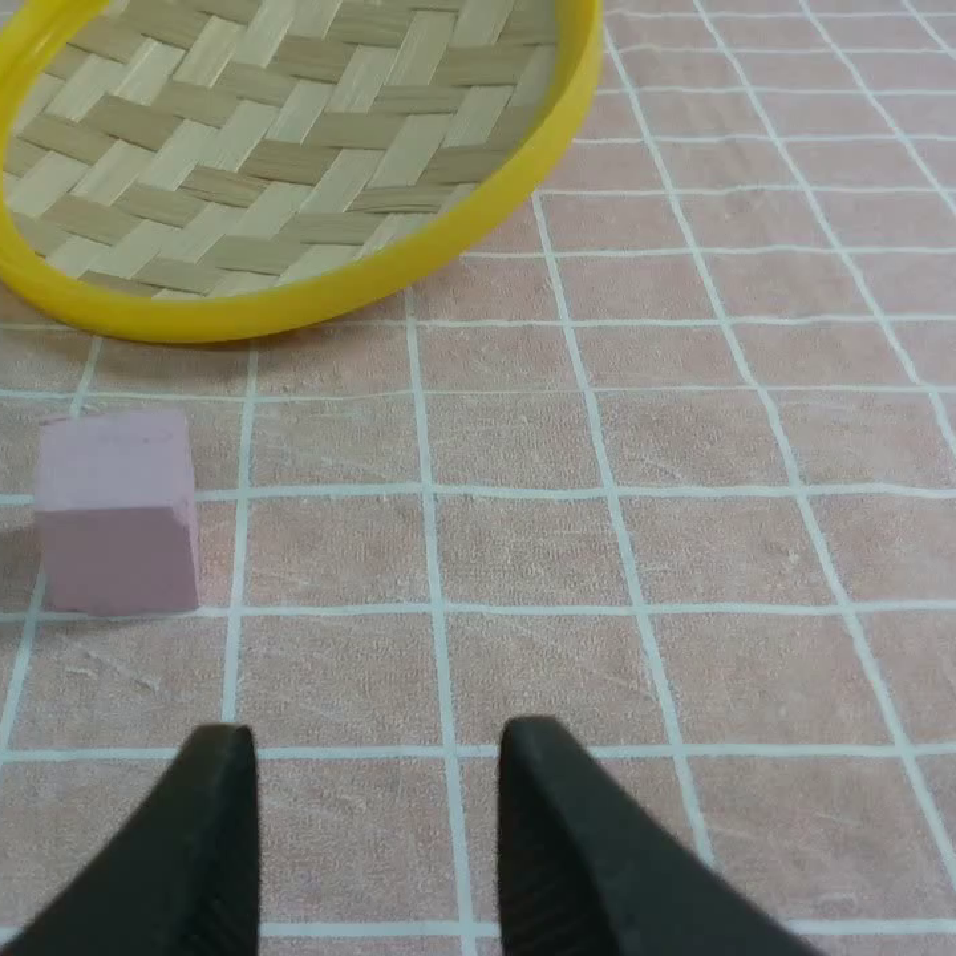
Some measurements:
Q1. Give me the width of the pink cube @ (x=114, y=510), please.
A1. about 35 mm

